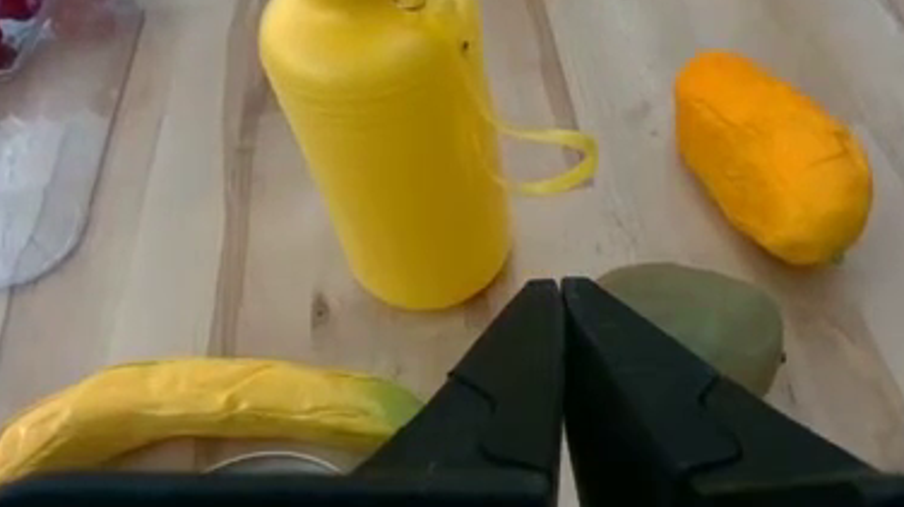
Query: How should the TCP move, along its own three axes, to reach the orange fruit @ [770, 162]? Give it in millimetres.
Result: 98 to the right, 44 down and 188 forward
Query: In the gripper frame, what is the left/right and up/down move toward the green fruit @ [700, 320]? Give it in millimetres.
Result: 60 to the right and 80 down
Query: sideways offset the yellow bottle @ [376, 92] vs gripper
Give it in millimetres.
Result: 45 to the left
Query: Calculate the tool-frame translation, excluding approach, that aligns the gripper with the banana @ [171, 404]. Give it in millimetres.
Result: 123 to the left and 115 down
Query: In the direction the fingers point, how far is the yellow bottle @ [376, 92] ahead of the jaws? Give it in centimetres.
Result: 13.0
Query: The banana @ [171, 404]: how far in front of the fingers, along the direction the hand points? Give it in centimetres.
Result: 13.2
